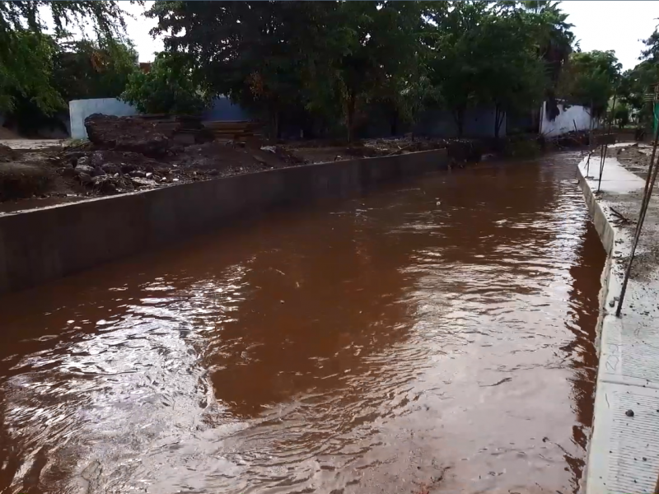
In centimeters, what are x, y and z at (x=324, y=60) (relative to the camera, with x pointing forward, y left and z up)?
(1593, 16, 544)

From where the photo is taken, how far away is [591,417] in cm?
425

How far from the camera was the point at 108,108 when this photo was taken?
88.7 feet

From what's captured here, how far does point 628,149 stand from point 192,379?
2525 centimetres

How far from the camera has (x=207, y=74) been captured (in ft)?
55.2

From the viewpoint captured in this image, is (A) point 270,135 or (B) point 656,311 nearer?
(B) point 656,311

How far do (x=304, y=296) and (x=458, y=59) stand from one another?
890 inches

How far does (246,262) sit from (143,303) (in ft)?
8.09

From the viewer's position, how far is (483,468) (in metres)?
3.68

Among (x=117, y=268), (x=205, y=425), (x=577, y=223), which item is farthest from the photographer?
(x=577, y=223)

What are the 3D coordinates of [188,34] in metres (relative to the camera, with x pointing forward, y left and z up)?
(16.17, 4.18, 6.28)

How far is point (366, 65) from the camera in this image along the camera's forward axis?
18.6 meters

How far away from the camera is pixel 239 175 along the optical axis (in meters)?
12.9

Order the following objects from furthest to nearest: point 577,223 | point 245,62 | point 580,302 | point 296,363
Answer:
1. point 245,62
2. point 577,223
3. point 580,302
4. point 296,363

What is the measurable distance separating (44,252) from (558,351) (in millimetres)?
7103

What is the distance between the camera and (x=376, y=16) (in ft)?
57.2

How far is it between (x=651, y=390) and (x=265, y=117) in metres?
18.8

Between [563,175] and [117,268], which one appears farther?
[563,175]

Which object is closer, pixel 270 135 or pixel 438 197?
pixel 438 197

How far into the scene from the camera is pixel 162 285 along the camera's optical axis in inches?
323

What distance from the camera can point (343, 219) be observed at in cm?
1355

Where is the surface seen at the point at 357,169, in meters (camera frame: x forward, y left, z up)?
(18.33, -0.95, 2.61)

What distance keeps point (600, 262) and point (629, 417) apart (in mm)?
6127
